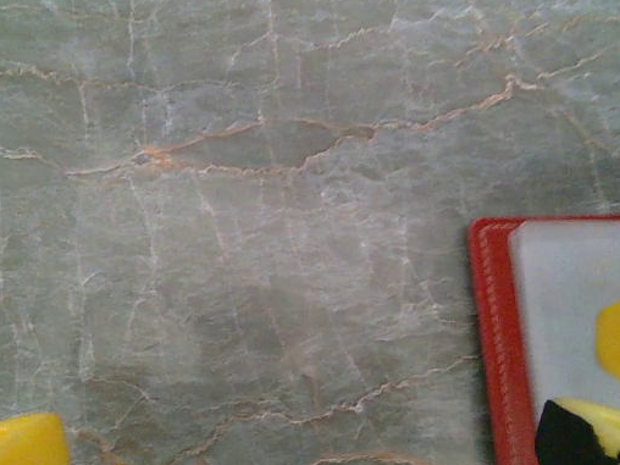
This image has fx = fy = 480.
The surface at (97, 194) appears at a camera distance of 5.7 in.
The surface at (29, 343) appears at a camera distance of 5.3 in.
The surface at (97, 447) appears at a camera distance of 5.2 in.
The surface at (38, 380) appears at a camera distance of 5.2 in.
